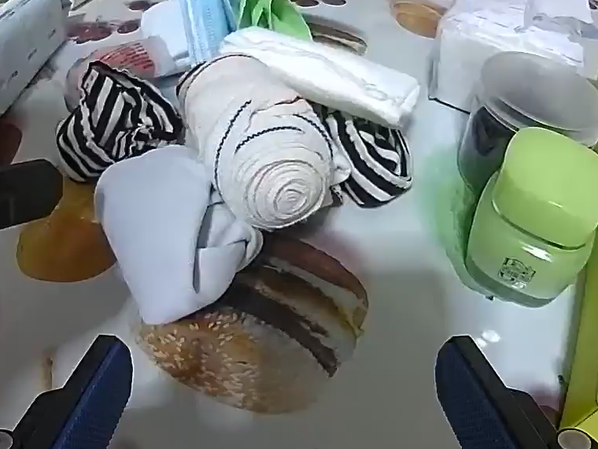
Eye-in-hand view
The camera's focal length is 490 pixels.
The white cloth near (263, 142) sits six inches from the camera.
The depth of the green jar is six inches.
